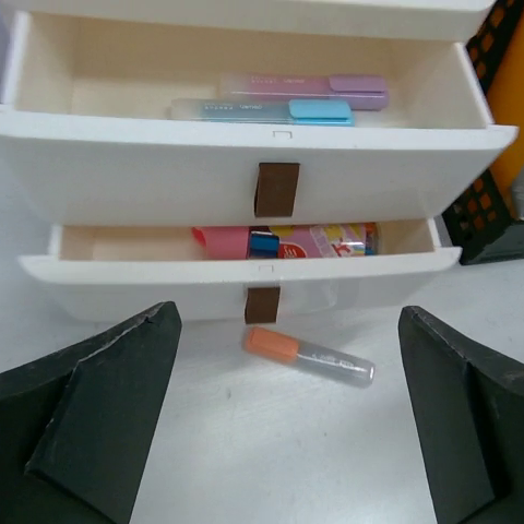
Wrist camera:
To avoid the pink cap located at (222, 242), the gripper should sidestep right.
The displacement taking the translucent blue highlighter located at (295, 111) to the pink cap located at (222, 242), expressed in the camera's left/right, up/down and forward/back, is 5.0 centimeters to the left, 8.4 centimeters down and 1.4 centimeters forward.
